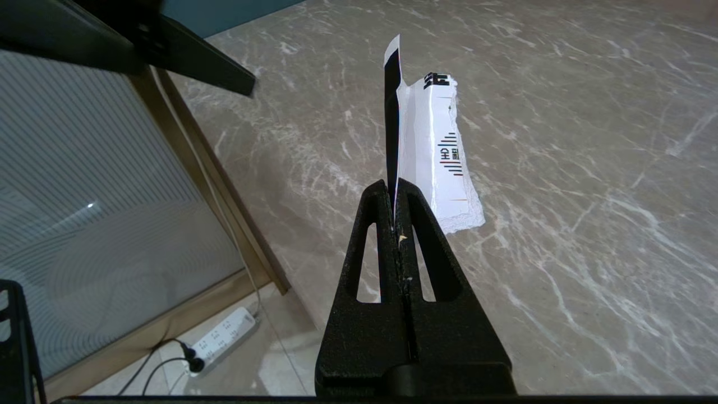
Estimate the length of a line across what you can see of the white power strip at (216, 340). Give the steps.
True span ≈ 8.7 cm
Opposite edges: (209, 331), (228, 353)
Apparent span = √((228 − 209)² + (353 − 331)²) = 29 px
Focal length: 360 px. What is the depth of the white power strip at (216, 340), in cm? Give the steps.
Distance from the camera = focal length × true span ÷ apparent span = 360 × 8.7 ÷ 29 = 108.0 cm
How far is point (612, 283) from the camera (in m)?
0.200
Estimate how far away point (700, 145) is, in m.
0.259
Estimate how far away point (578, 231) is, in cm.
22.4
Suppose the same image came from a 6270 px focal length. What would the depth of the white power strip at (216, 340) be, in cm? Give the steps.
Distance from the camera = focal length × true span ÷ apparent span = 6270 × 8.7 ÷ 29 = 1881.0 cm
